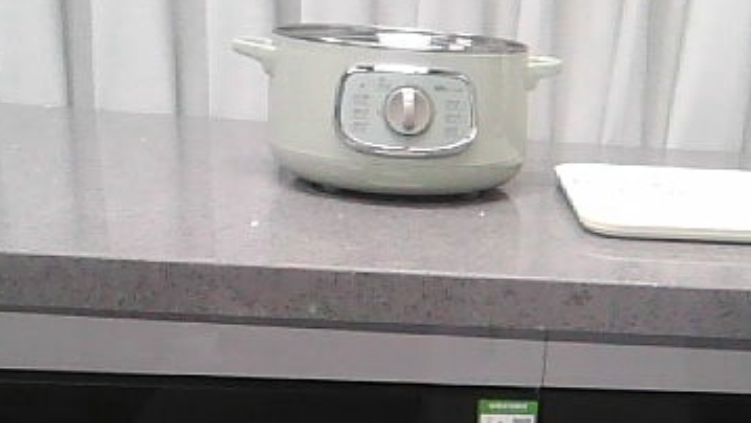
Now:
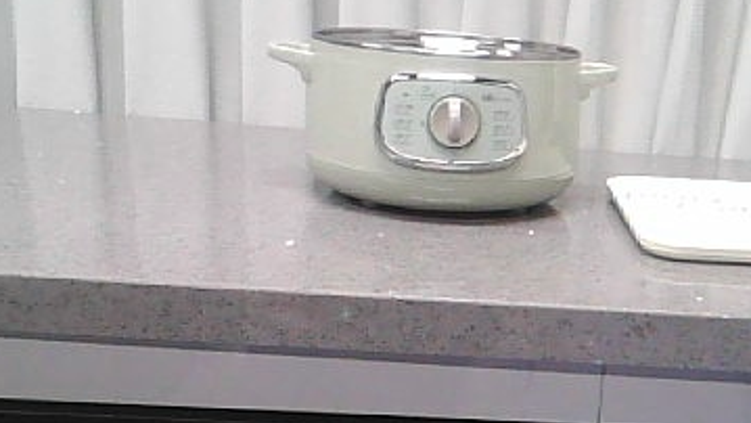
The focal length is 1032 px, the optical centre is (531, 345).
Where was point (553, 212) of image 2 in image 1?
[503, 196]
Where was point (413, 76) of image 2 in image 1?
[369, 68]
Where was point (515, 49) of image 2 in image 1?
[467, 43]
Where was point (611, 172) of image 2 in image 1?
[561, 160]
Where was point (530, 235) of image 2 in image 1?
[480, 216]
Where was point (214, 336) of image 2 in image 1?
[186, 307]
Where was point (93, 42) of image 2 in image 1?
[62, 40]
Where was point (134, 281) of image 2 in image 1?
[111, 257]
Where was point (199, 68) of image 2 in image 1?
[166, 64]
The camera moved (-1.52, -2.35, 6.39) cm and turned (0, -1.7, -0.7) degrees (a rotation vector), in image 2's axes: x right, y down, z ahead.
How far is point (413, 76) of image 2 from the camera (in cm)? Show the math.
In image 1: (369, 68)
Lens distortion: small
Corrected for the turn = (369, 68) rotated by (0, 1.7, 0.7) degrees = (404, 67)
Shift in x = 404 - 413 = -9 px, too small to triangulate
Depth ≈ 79.9 cm
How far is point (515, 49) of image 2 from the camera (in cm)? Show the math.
In image 1: (467, 43)
Lens distortion: small
Corrected for the turn = (467, 43) rotated by (0, 1.7, 0.7) degrees = (501, 43)
Shift in x = 501 - 515 = -14 px
Pixels from centre = 501 - 531 = -30 px
Depth = (focal length × move right - pixels from centre × move ahead) / shift = (1032 × (-1.52) - (-30) × 6.39) / (-14) = (-1568.64 - (-191.7)) / (-14) = -1376.94 / (-14) = 98.4 cm
